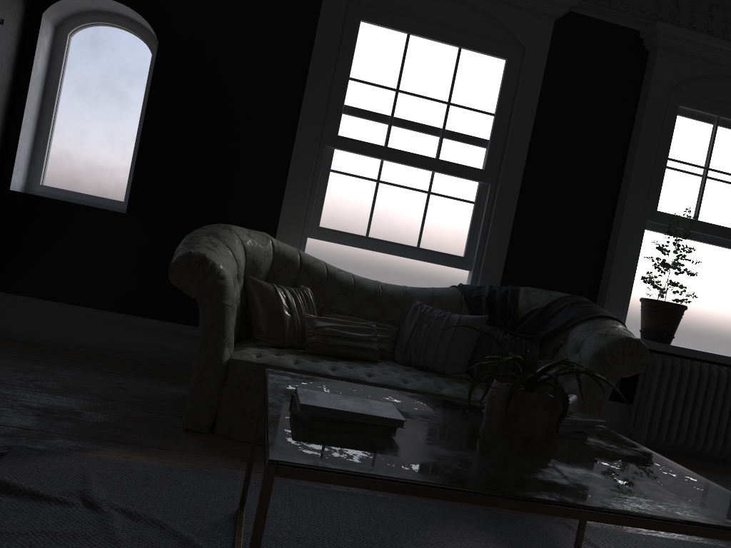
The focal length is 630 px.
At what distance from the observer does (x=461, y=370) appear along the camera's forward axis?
4098 mm

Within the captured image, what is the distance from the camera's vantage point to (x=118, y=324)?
480 centimetres

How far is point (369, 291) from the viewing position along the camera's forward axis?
4461mm

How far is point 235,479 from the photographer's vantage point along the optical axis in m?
2.76

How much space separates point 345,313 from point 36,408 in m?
1.96

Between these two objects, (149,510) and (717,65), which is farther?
(717,65)

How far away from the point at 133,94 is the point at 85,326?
188 cm

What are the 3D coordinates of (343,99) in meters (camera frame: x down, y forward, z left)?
(-1.45, 4.89, 0.17)

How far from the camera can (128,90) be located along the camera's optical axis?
16.6 ft

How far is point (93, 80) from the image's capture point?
501 cm

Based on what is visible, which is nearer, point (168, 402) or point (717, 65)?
point (168, 402)

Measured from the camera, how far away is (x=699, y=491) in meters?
1.87

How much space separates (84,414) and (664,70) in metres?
5.04

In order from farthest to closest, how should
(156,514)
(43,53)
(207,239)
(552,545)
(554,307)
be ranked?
1. (43,53)
2. (554,307)
3. (207,239)
4. (552,545)
5. (156,514)

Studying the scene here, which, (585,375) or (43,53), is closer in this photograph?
(585,375)

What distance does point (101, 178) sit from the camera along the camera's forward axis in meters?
5.07

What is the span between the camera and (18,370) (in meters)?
3.85

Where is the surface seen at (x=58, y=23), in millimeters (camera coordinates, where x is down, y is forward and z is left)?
(-2036, 4903, 2375)

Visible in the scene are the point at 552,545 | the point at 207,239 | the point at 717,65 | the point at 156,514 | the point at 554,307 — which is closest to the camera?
the point at 156,514

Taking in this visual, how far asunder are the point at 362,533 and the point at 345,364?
1371mm

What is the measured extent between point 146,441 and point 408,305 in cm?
207

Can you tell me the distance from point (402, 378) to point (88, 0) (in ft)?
12.1

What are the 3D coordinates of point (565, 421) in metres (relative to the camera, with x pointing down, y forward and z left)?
(0.47, 2.19, -0.69)
